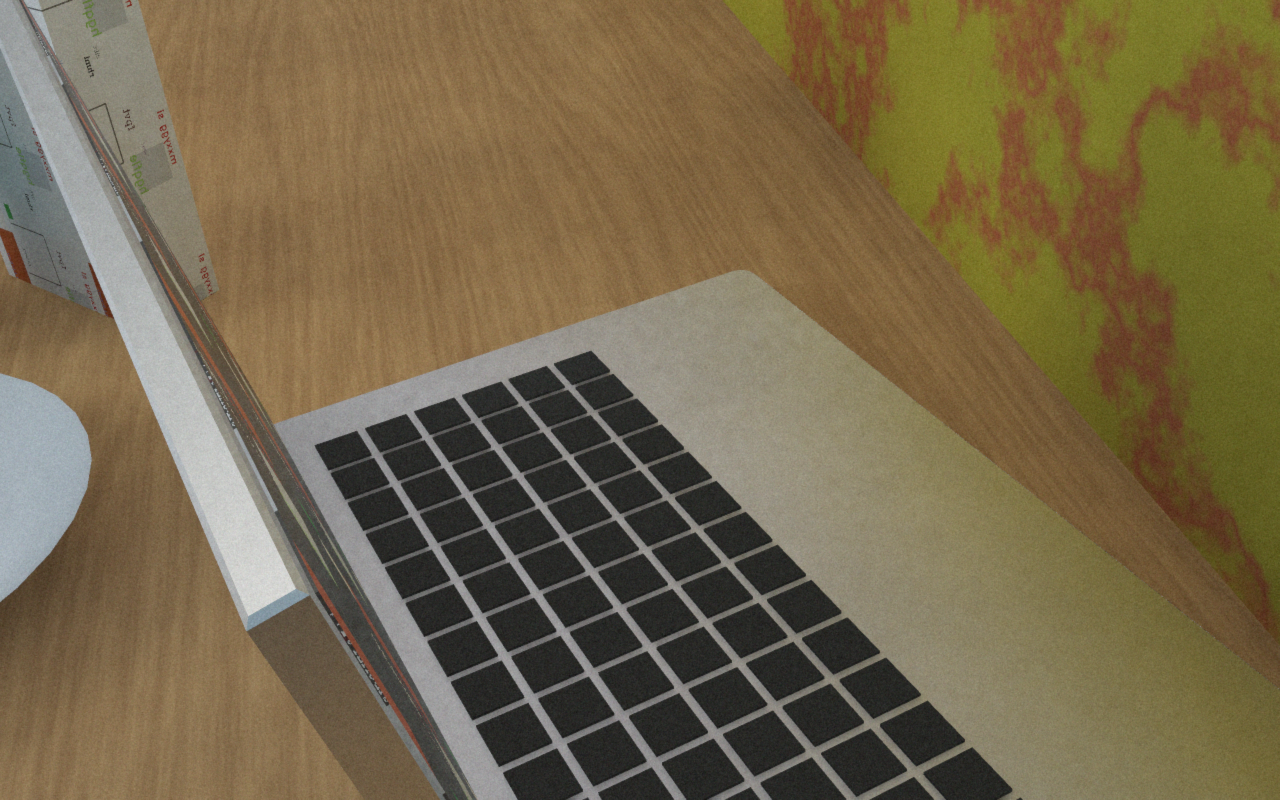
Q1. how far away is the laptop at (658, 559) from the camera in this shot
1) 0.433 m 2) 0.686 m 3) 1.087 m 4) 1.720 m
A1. 1

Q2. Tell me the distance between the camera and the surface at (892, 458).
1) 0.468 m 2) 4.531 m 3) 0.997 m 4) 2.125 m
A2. 1

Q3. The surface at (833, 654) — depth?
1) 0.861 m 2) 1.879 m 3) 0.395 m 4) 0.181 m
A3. 3

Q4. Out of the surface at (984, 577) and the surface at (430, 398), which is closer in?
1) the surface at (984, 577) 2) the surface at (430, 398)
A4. 1

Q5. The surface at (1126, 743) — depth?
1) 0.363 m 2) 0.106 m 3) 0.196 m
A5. 1

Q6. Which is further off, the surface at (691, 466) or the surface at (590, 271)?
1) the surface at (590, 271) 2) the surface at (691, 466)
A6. 1

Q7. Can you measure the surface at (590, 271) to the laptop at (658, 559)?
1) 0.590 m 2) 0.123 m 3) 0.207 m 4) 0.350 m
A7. 3

